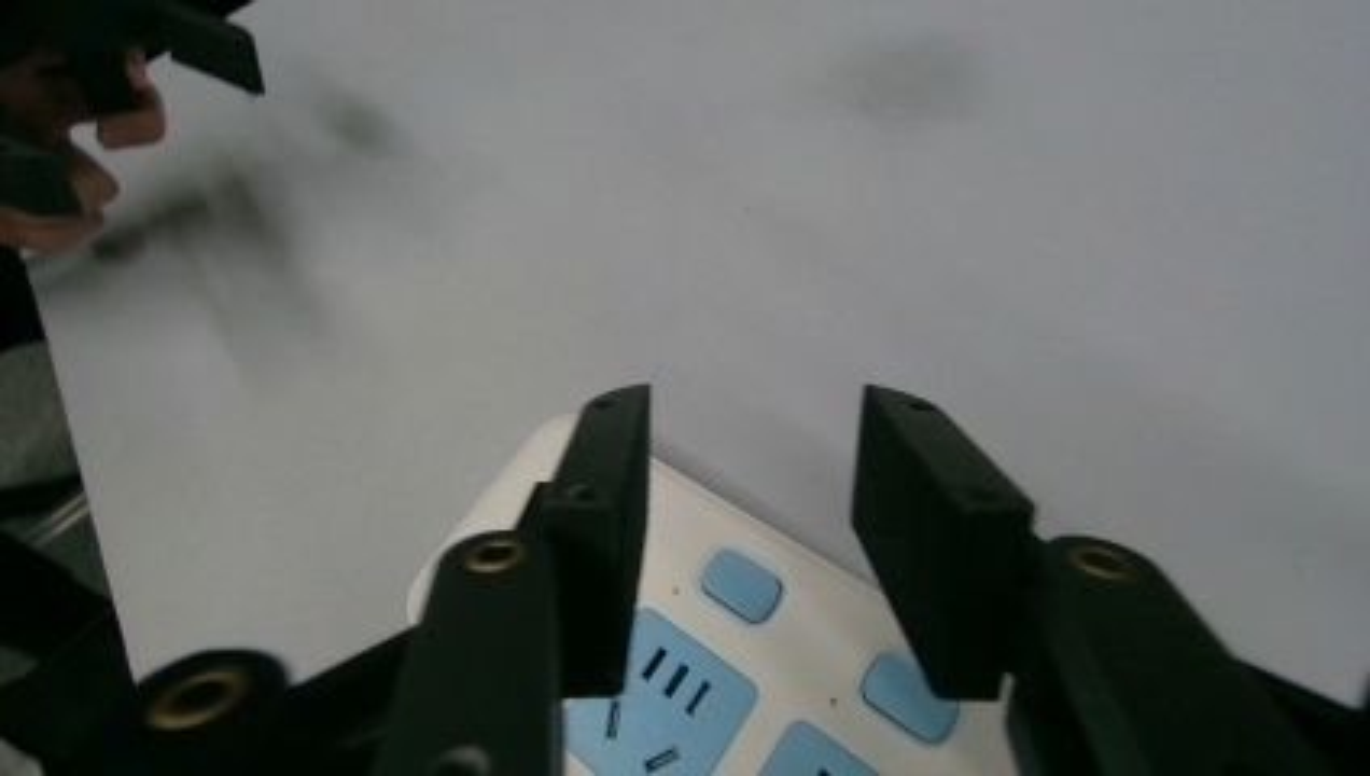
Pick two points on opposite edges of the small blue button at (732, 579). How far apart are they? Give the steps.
Real span: about 1.8 cm
Edges: (708, 563), (773, 606)
Apparent span = sqrt((773 - 708)^2 + (606 - 563)^2) = 78 px
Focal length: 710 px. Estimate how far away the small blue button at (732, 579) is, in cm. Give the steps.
Depth = focal length * real span / apparent span = 710 * 1.8 / 78 = 16.4 cm
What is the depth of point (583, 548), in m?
0.073
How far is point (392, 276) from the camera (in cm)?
29.4
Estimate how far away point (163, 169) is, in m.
0.398
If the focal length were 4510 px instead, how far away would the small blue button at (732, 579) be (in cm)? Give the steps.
Depth = focal length * real span / apparent span = 4510 * 1.8 / 78 = 104.1 cm
